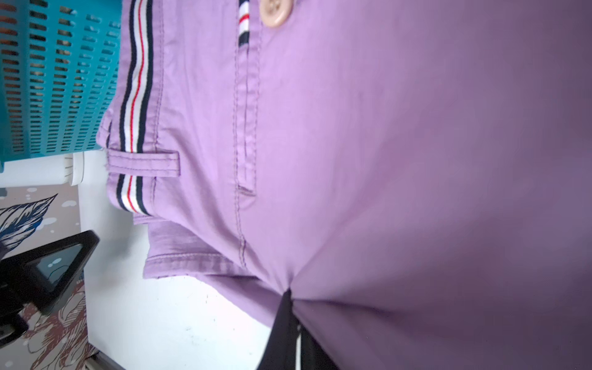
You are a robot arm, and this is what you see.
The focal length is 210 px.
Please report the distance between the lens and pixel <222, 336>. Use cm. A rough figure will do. 17 cm
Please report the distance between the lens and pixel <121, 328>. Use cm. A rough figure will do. 30 cm
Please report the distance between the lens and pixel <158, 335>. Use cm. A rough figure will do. 24 cm
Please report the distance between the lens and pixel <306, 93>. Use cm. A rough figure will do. 7 cm
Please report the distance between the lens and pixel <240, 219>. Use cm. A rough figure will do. 10 cm
